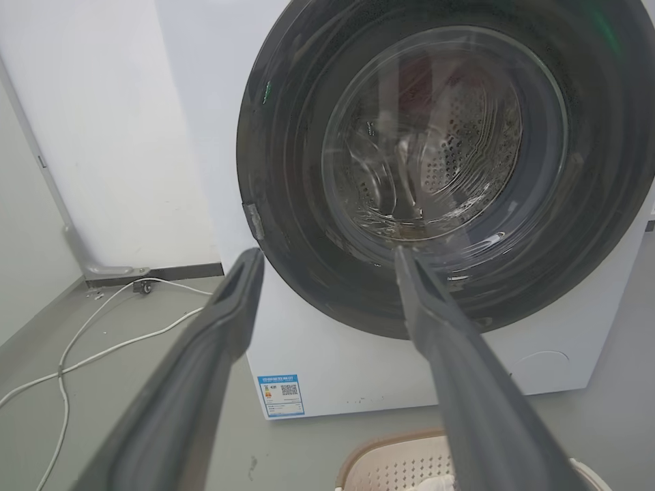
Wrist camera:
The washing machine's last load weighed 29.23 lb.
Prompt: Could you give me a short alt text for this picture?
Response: Gripper facing a front-loading washing machine

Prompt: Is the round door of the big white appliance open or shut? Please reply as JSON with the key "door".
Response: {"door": "shut"}

Prompt: Let me know the depth of the surface at (190, 292). Measure in inches. Reply in plain English.
Response: Measured from the camera, the surface at (190, 292) is 46.9 inches away.

Prompt: How far into the scene is the surface at (529, 233), counting from the camera? Measure in inches. Reply in plain English.
Response: The distance between the camera and the surface at (529, 233) comes out to 17.7 inches.

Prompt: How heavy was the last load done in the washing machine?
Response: 29.23 lb

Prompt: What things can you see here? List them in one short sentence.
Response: I can see a white washing machine, a perforated basket, a white cable, a blue and white sticker and two gripper fingers.

Prompt: Estimate, in the real 3D scene, the distance from the basket @ (394, 464) to the surface at (537, 71). Measure in inches. Reply in plain English.
Response: The segment joining the basket @ (394, 464) and the surface at (537, 71) has a length of 21.5 inches.

Prompt: Camera distance of the basket @ (394, 464)? Measure in inches. Reply in plain English.
Response: The range from the camera to the basket @ (394, 464) is 18.9 inches.

